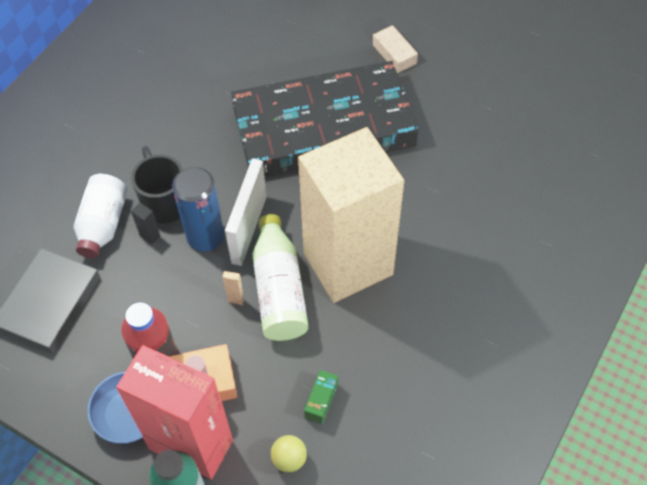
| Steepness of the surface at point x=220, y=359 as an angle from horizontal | 0° |
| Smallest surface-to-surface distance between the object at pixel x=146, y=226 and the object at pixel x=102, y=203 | 2.8 cm |
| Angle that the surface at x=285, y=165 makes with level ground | 90° |
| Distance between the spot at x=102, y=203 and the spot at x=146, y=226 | 7.1 cm |
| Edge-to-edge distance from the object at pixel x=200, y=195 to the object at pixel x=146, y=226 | 3.6 cm |
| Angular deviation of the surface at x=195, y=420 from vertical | 1° |
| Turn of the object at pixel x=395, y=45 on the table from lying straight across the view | 58° |
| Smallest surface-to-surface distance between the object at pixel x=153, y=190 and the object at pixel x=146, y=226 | 0.9 cm |
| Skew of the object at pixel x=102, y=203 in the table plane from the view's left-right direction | 82° |
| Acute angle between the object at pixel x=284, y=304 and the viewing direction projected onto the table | 8° |
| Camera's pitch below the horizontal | 59° |
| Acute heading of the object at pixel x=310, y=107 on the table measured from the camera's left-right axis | 14° |
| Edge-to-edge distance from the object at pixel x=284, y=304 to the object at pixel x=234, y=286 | 2.0 cm |
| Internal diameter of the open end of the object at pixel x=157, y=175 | 6.2 cm |
